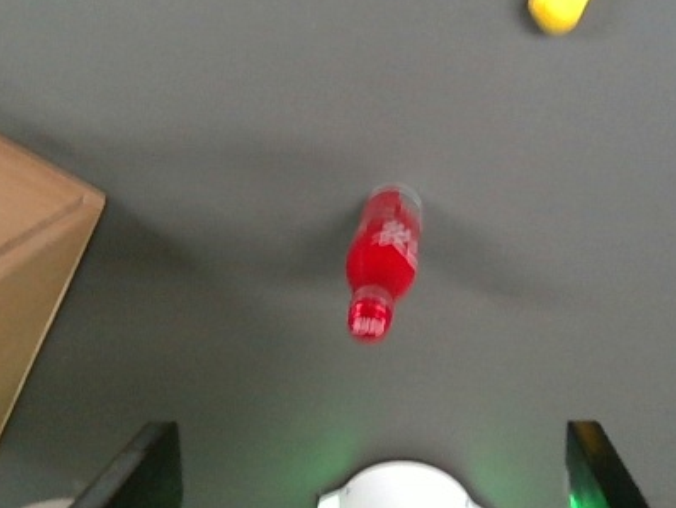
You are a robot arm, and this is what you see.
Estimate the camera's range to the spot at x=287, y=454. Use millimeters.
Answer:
712 millimeters.
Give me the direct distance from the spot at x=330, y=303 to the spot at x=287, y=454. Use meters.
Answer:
0.191 meters.
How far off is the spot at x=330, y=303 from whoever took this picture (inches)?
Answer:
24.6 inches.
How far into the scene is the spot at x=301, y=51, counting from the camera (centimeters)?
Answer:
52.7 centimeters.
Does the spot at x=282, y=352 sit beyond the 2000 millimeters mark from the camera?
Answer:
No.
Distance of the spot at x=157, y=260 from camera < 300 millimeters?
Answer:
No.
